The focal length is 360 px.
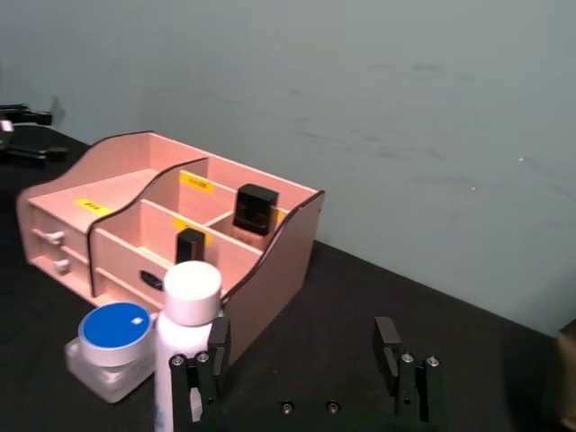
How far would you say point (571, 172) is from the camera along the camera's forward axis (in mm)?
409

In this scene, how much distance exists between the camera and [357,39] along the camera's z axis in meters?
0.472

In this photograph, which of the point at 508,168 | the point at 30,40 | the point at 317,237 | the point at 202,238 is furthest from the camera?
the point at 30,40

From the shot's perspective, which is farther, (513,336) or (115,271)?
(513,336)

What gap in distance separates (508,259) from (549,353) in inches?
4.75

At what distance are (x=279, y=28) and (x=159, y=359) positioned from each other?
1.554ft

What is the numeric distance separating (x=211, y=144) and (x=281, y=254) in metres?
0.365

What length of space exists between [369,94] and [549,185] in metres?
0.250

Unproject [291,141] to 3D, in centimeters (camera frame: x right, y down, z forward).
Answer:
(0.9, -11.9, 56.8)

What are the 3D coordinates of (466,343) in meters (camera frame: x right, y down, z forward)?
(0.217, 0.153, 0.422)

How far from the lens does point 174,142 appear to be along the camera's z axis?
48.7 cm

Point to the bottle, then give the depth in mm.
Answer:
(187, 328), 215 mm

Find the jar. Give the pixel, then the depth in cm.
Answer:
(111,346), 26.8 cm

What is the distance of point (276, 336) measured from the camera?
0.381 meters

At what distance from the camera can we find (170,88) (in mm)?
649

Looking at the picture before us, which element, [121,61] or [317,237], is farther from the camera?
[121,61]

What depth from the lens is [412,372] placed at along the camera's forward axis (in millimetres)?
131

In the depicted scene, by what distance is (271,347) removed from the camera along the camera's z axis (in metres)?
0.365

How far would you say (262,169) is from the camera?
24.07 inches
